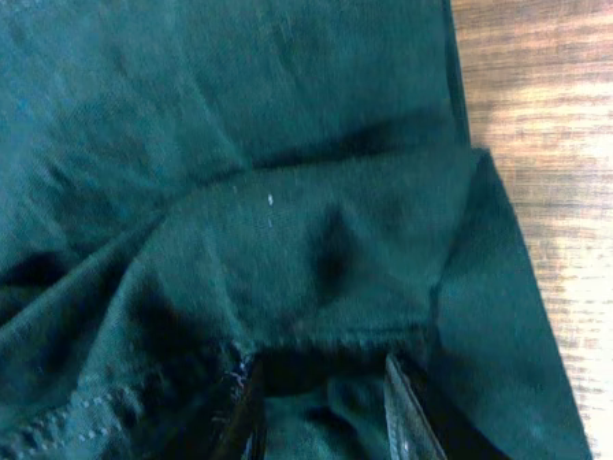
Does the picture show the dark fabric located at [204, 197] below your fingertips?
no
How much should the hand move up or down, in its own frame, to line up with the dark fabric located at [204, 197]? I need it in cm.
2.7 up
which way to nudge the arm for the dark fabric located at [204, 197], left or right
left
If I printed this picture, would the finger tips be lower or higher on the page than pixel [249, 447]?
higher
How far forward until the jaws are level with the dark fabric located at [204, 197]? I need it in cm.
3.3
